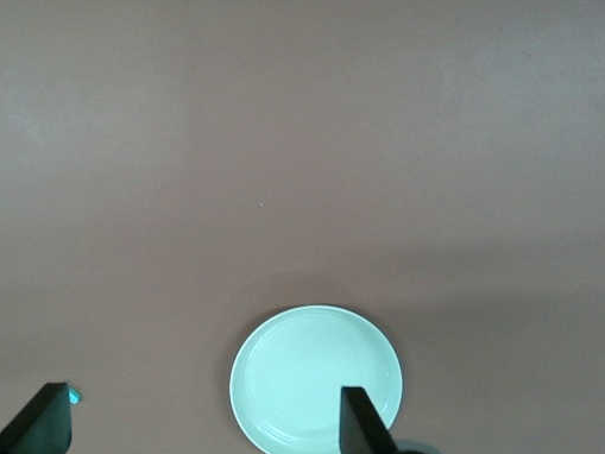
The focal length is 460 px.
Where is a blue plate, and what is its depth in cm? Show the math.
Pixel: (312, 351)
Endpoints: (246, 435), (382, 333)
Size in the image = sqrt((382 - 246)^2 + (435 - 333)^2) = 170 px
Real size ≈ 19.9 cm
Distance from the camera = focal length * real size / size in the image = 460 * 19.9 / 170 = 53.8 cm
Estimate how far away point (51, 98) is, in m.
0.514
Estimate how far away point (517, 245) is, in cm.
52.5
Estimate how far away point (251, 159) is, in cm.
51.9
